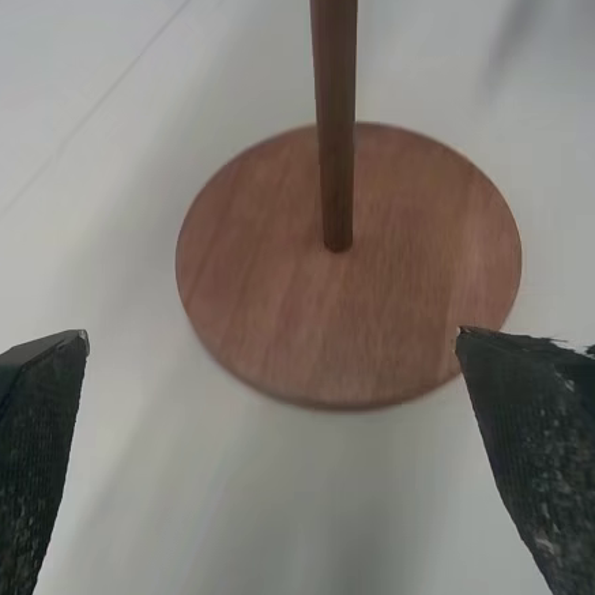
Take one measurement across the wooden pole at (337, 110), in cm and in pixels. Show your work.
Physical size ~ 1.2 cm
Opposite edges: (316, 110), (354, 110)
Apparent size = 354 - 316 = 38 px
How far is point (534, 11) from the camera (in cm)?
27.5
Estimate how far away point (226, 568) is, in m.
0.18
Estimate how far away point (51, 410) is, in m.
0.08
